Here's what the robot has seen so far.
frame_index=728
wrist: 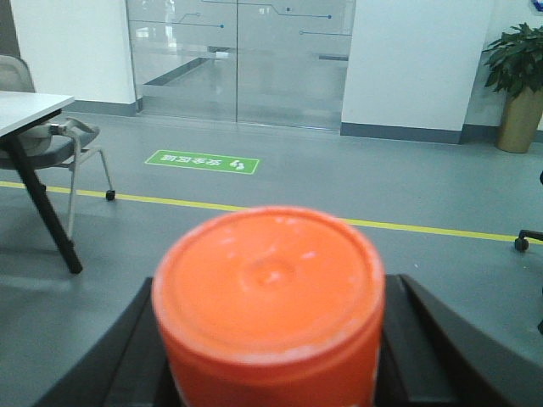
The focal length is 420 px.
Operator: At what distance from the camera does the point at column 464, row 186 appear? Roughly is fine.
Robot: 2.6m
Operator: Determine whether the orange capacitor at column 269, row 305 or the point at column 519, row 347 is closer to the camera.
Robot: The orange capacitor at column 269, row 305
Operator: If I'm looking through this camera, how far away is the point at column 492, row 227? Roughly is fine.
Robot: 2.2m
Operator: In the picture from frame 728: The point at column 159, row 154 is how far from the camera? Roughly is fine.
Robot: 3.0m
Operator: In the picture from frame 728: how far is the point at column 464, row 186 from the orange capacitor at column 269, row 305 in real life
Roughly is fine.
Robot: 2.8m
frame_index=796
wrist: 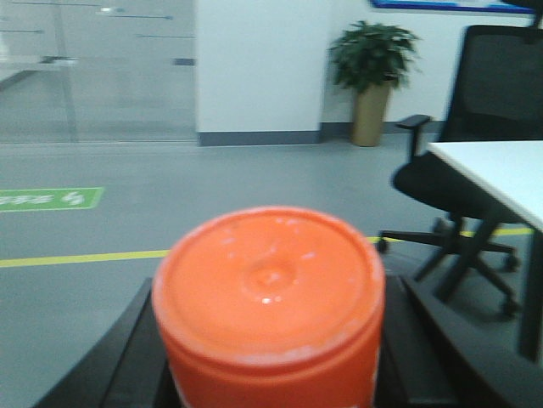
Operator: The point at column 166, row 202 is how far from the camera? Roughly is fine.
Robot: 2.4m
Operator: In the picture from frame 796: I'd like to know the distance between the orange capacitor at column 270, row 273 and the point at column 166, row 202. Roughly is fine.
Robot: 2.3m
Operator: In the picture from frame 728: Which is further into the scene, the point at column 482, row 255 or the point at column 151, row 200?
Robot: The point at column 151, row 200
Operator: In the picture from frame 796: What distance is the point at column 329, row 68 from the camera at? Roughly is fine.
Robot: 3.3m
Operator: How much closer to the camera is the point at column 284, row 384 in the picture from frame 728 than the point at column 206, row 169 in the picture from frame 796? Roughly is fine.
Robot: 2.7m
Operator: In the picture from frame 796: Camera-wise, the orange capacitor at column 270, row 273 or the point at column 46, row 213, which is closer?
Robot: The orange capacitor at column 270, row 273
